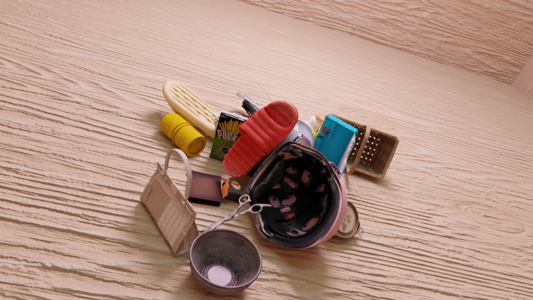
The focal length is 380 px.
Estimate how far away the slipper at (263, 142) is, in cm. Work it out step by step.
Edge pixels: (224, 169), (292, 104)
True size across the view ~ 23.6 cm
Apparent size = sqrt((292 - 224)**2 + (169 - 104)**2) = 94 px
Depth = focal length * true size / apparent size = 380 * 23.6 / 94 = 95.4 cm
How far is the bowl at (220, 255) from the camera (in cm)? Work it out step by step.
Edge pixels: (189, 262), (262, 262)
True size across the view ~ 14.4 cm
Apparent size = 262 - 189 = 73 px
Depth = focal length * true size / apparent size = 380 * 14.4 / 73 = 75.0 cm
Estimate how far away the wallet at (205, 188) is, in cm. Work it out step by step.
Edge pixels: (189, 193), (222, 198)
True size across the view ~ 8.5 cm
Apparent size = sqrt((222 - 189)**2 + (198 - 193)**2) = 33 px
Depth = focal length * true size / apparent size = 380 * 8.5 / 33 = 97.9 cm
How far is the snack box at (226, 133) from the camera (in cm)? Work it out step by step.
Edge pixels: (235, 113), (214, 159)
True size across the view ~ 14.2 cm
Apparent size = sqrt((235 - 214)**2 + (159 - 113)**2) = 51 px
Depth = focal length * true size / apparent size = 380 * 14.2 / 51 = 105.8 cm
